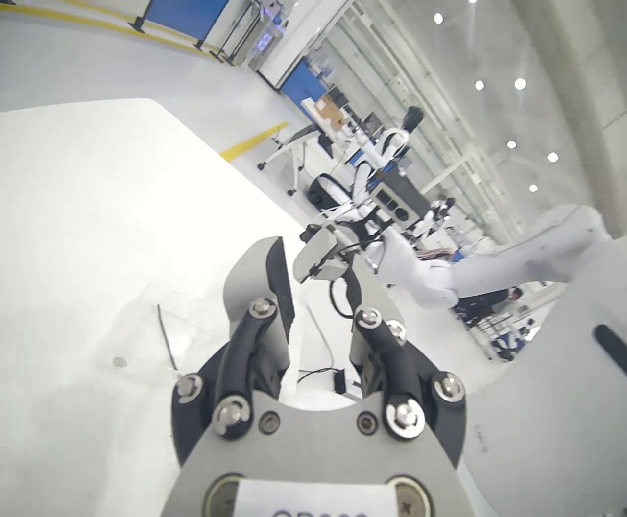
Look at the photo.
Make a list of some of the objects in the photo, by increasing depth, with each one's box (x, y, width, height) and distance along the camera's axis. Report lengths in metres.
black power adapter: [334, 369, 13, 26], 1.318 m
cardboard box: [315, 94, 31, 38], 2.391 m
blue partition panel: [145, 0, 83, 40], 2.949 m
blue partition panel: [281, 58, 46, 62], 5.087 m

